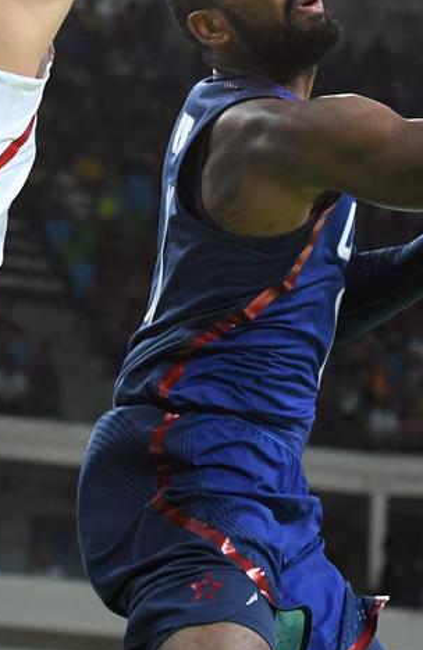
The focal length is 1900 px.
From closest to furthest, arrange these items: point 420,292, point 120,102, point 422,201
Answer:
point 422,201 < point 420,292 < point 120,102

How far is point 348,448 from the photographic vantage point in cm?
2291

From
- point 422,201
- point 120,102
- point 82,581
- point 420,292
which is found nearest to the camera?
point 422,201

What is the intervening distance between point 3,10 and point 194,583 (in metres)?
1.32

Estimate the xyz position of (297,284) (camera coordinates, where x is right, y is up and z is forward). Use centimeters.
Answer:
(21, 10, 457)

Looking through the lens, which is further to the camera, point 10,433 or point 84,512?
point 10,433

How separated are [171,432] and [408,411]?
1892cm

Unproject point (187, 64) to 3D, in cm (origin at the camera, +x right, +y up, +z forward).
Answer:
(-38, 397, 2893)

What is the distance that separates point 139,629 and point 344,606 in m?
0.54

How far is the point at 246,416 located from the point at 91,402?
18.1 metres

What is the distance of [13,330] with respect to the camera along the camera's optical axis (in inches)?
910

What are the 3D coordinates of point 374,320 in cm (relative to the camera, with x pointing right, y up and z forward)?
(44, 1, 507)

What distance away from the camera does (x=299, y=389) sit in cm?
457

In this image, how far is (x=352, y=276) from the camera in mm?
5039

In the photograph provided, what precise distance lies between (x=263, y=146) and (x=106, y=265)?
800 inches

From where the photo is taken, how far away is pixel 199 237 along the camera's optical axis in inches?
179

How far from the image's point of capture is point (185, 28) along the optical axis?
15.9 ft

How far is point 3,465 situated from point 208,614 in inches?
735

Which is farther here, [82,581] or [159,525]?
[82,581]

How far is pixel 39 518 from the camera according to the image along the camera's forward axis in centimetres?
2266

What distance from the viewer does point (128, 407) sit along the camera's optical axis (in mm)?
4574

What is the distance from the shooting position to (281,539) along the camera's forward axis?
441cm

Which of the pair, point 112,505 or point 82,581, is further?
point 82,581
